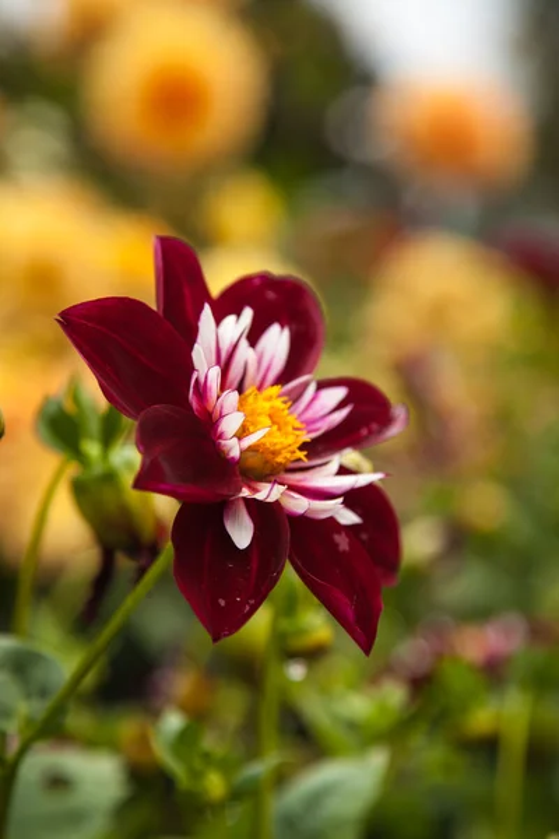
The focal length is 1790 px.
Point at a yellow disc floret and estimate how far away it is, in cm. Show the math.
Pixel: (274, 438)
Endpoints: (266, 388), (273, 474)
Apparent span = sqrt((273 - 266)^2 + (474 - 388)^2) = 86 px
Real span: about 1.9 cm
Distance from the camera = focal length * real span / apparent span = 1790 * 1.9 / 86 = 39.5 cm
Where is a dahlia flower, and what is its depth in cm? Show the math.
Pixel: (249, 439)
Endpoints: (157, 241), (369, 649)
Apparent span = sqrt((369 - 157)^2 + (649 - 241)^2) = 460 px
Real span: about 9.6 cm
Distance from the camera = focal length * real span / apparent span = 1790 * 9.6 / 460 = 37.4 cm
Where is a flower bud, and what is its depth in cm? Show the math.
Pixel: (116, 504)
Endpoints: (99, 460), (136, 555)
Apparent span = sqrt((136 - 99)^2 + (555 - 460)^2) = 102 px
Real span: about 2.3 cm
Distance from the camera = focal length * real span / apparent span = 1790 * 2.3 / 102 = 40.4 cm
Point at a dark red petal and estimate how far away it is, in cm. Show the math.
Pixel: (227, 565)
Endpoints: (207, 629), (248, 501)
Apparent span = sqrt((248 - 207)^2 + (629 - 501)^2) = 134 px
Real span: about 2.7 cm
Distance from the camera = focal length * real span / apparent span = 1790 * 2.7 / 134 = 36.1 cm
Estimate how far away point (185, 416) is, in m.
0.363
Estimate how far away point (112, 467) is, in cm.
40.2
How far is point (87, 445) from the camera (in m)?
0.410
